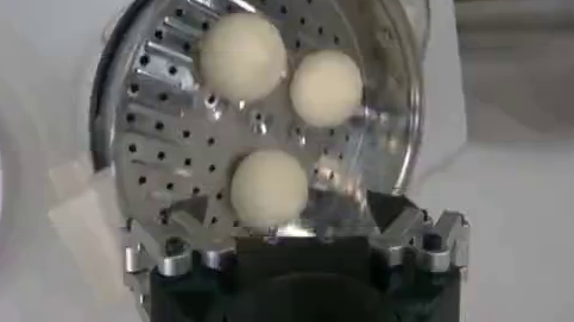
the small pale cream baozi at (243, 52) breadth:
6.9 centimeters
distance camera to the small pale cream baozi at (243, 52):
30.0 centimeters
